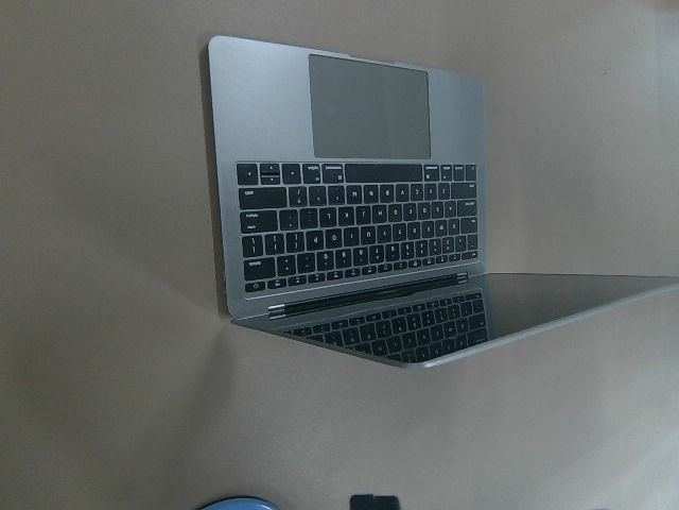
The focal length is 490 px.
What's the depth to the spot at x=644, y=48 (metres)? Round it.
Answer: 0.75 m.
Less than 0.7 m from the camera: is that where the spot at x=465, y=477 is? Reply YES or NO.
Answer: YES.
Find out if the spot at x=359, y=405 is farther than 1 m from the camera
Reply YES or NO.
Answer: NO.
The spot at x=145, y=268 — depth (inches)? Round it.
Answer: 14 in.
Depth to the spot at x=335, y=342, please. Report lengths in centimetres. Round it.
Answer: 27 cm.
